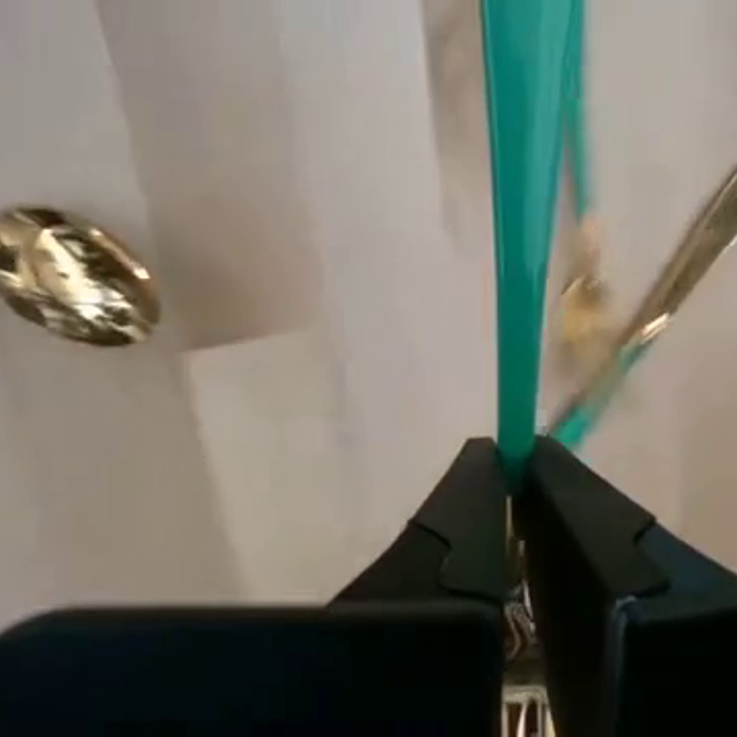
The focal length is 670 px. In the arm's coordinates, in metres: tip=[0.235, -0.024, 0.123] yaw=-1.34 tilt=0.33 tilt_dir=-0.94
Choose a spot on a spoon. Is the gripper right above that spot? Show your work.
Spoon: pixel (70, 277)
Where the gripper would land: (362, 334)
Offset right in the image ~ -0.085 m
Offset up in the image ~ 0.024 m
Image right, in the arm's axes = (cos(yaw), sin(yaw)) = (cos(-1.34), sin(-1.34)) = (0.229, -0.973)
Image up, in the arm's axes = (-sin(yaw), cos(yaw)) = (0.973, 0.229)
Move = offset right * image right + offset up * image up = -0.085 * (0.229, -0.973) + 0.024 * (0.973, 0.229) = (0.004, 0.088) m
New position = tip + move = (0.235, -0.024) + (0.004, 0.088) = (0.239, 0.064) m
Length of the move = sqrt(0.004**2 + 0.088**2) = 0.088 m
Lined up (within 0.02 m)? 0.088 >= 0.02, so no
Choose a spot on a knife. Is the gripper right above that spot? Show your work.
Knife: pixel (717, 205)
Where the gripper would land: (362, 334)
Offset right in the image ~ 0.147 m
Offset up in the image ~ 0.045 m
Image right, in the arm's axes = (cos(yaw), sin(yaw)) = (cos(-1.34), sin(-1.34)) = (0.229, -0.973)
Image up, in the arm's axes = (-sin(yaw), cos(yaw)) = (0.973, 0.229)
Move = offset right * image right + offset up * image up = 0.147 * (0.229, -0.973) + 0.045 * (0.973, 0.229) = (0.077, -0.133) m
New position = tip + move = (0.235, -0.024) + (0.077, -0.133) = (0.312, -0.157) m
Length of the move = sqrt(0.077**2 + (-0.133)**2) = 0.154 m
Lined up (within 0.02 m)? 0.154 >= 0.02, so no
